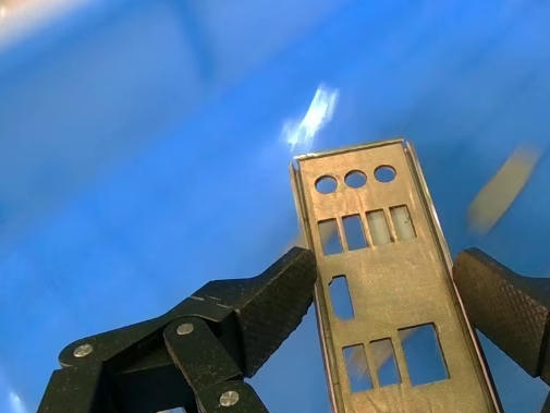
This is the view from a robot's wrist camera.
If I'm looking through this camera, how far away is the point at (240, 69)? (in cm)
40.3
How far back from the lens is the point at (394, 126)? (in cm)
33.6
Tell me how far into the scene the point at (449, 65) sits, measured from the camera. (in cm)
36.0
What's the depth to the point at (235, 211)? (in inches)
12.5
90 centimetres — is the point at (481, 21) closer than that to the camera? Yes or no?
yes
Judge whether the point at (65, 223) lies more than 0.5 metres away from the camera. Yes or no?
no
